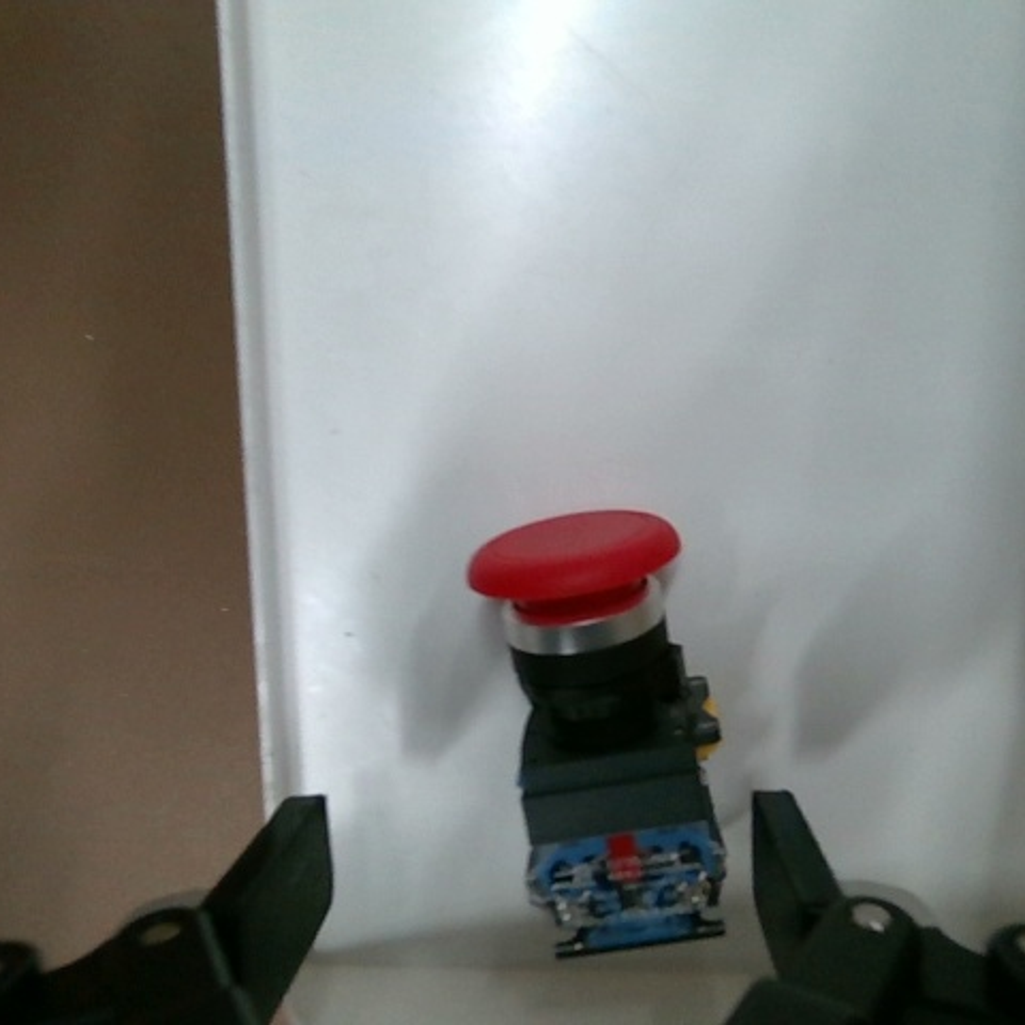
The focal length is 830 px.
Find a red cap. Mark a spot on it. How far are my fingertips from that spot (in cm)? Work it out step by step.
Where the fingertips would meet: pixel (540, 816), depth ≈ 16.4 cm
Red cap: pixel (573, 566), depth ≈ 21.2 cm
Ahead = object depth − fingertip depth = 21.2 − 16.4 = 4.8 cm
Right of the fingertips ≈ 0.5 cm
Down from the fingertips ≈ -4.7 cm
Straight-line distance = √(ahead² + right² + down²) = √(4.8² + 0.5² + (-4.7)²) = 6.7 cm
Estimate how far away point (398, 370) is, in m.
0.251
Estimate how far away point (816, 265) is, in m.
0.234
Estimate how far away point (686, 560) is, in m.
0.252
